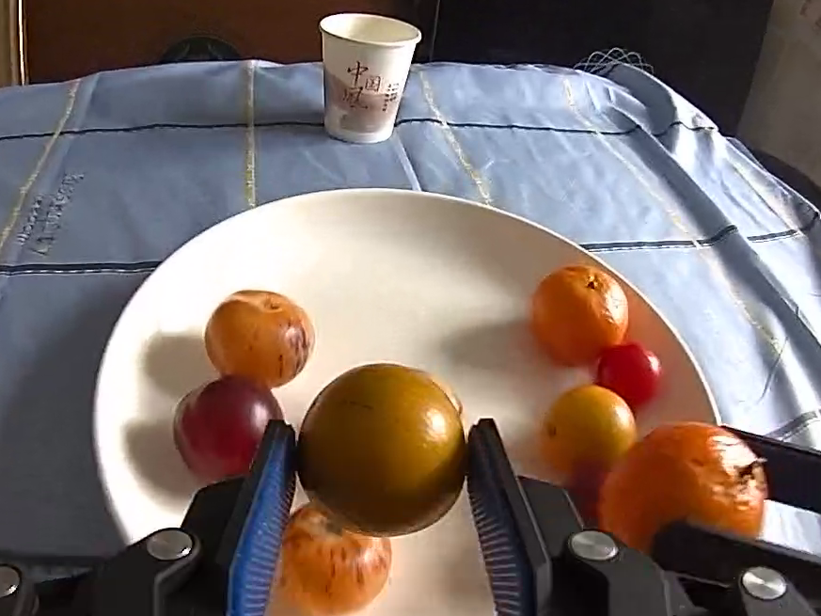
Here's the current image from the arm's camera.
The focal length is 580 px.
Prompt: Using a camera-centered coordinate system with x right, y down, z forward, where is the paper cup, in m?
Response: (-0.008, -0.152, 0.385)

